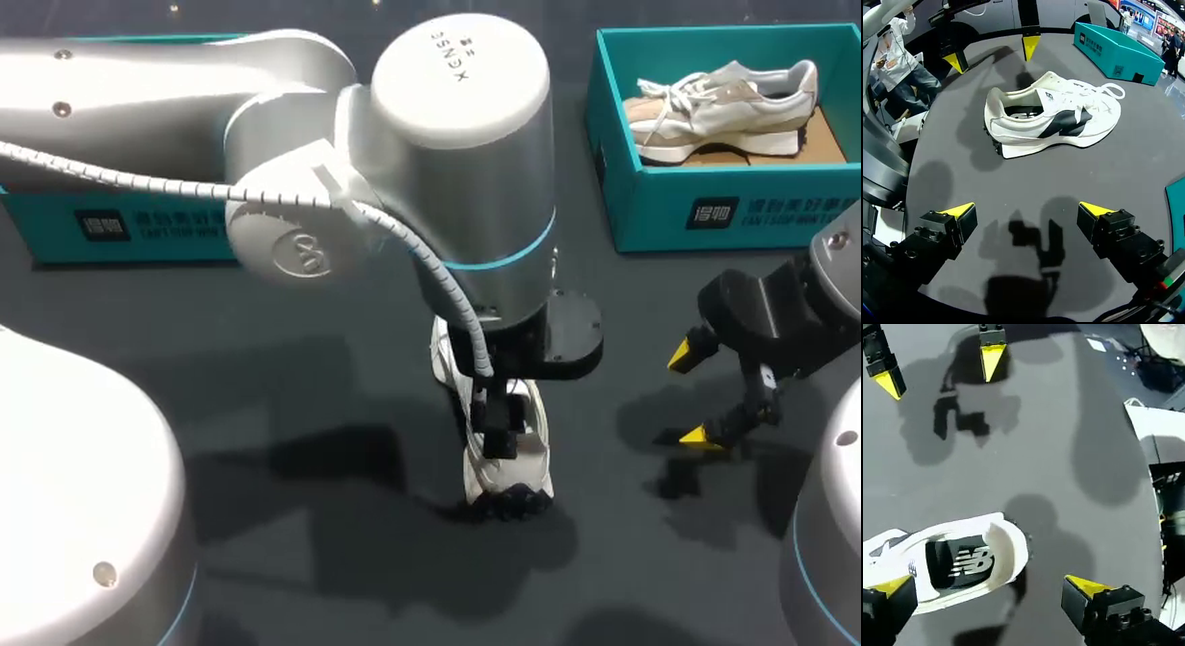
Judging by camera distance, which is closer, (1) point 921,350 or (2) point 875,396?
(2) point 875,396

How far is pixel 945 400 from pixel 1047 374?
0.608ft

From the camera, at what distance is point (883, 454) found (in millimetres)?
271

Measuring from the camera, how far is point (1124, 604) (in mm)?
62

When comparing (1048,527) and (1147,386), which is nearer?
(1048,527)

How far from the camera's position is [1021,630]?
0.234m

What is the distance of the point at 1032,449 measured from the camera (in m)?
0.295

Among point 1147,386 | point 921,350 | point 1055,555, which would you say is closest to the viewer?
point 1055,555

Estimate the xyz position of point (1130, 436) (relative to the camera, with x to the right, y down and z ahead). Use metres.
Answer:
(0.192, -0.091, 0.322)

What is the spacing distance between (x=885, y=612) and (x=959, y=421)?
0.288m

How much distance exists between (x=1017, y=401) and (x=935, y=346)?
237 millimetres

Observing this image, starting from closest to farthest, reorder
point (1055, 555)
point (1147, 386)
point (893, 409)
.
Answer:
point (1055, 555) < point (893, 409) < point (1147, 386)

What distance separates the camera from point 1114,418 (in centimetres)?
32.6

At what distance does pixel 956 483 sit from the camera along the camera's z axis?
0.894ft

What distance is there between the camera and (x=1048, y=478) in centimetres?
28.7

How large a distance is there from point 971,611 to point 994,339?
0.312 meters

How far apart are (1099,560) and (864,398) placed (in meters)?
0.517

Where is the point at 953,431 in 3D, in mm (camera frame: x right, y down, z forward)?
(-104, -84, 290)

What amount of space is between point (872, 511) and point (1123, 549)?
0.394 m

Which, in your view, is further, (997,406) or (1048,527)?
(997,406)

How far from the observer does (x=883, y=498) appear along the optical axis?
0.838 ft

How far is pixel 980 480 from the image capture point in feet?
0.909

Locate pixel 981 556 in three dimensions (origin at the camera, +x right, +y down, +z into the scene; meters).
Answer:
(-0.047, 0.079, 0.215)
